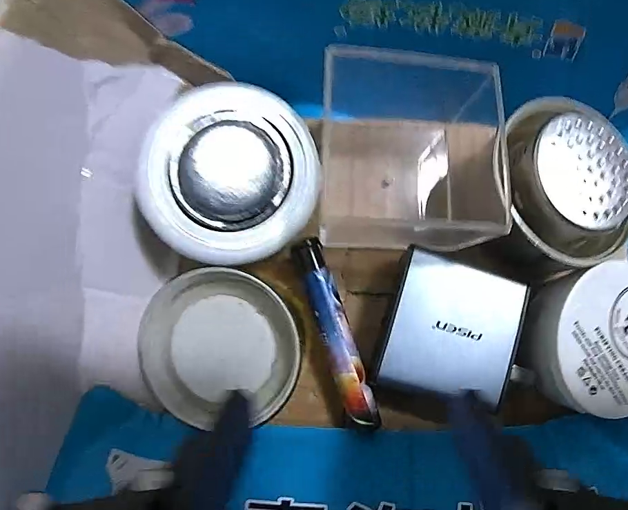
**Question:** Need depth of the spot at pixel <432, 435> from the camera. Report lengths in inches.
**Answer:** 6.3 inches or so.

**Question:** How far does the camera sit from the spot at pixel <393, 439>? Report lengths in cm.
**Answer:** Maybe 16.0 centimeters.

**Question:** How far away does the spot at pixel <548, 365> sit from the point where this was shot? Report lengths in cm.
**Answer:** 13.9 centimeters, roughly.

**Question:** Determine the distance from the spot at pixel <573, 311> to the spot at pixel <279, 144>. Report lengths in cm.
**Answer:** It's about 12.9 centimeters.

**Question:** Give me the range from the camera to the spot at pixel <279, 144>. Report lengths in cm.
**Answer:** Around 16.0 centimeters.

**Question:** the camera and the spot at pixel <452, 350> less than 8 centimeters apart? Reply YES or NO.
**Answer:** NO

